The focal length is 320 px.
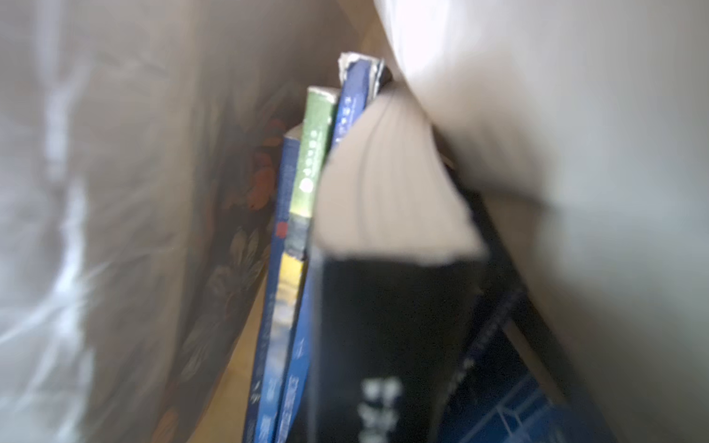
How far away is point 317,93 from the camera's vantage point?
0.095 metres

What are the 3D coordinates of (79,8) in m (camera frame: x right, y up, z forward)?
(-0.050, 0.036, 0.055)

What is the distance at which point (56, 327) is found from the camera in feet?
0.203

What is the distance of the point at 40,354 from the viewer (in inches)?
2.38

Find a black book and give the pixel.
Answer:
(382,336)

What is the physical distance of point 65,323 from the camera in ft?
0.207

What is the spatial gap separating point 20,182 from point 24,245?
11 millimetres

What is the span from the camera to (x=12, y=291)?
0.184 feet

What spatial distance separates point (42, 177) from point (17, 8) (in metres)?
0.026

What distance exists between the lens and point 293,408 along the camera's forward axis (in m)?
0.128

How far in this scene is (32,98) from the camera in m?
0.053

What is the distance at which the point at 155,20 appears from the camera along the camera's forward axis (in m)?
0.068

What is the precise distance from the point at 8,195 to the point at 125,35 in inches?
1.40

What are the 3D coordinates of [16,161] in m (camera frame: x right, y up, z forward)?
(-0.059, 0.010, 0.053)
